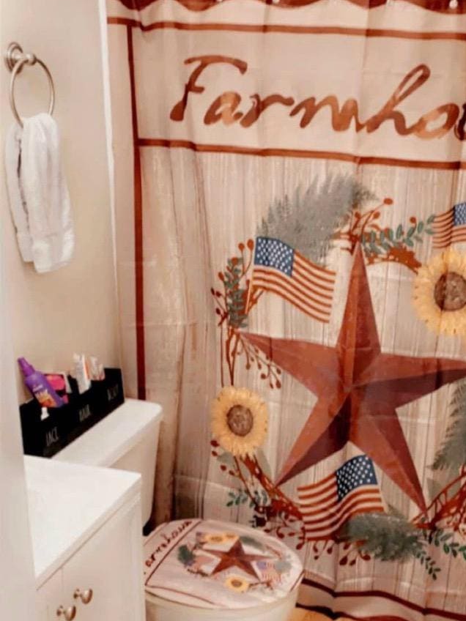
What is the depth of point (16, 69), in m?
1.789
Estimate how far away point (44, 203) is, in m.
1.870
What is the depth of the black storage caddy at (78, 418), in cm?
200.6
